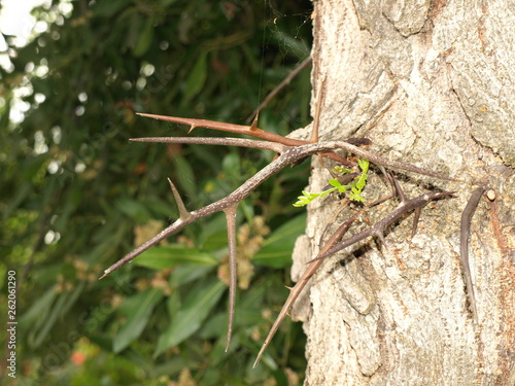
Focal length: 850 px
> Which thing is bigger actually, the green sprout or the long sharp thorn at (302, 284)?
[a] the green sprout
[b] the long sharp thorn
b
> I need the width of the green sprout.
1.6 cm
> the green leaf at (174, 257) how wide
1.7 cm
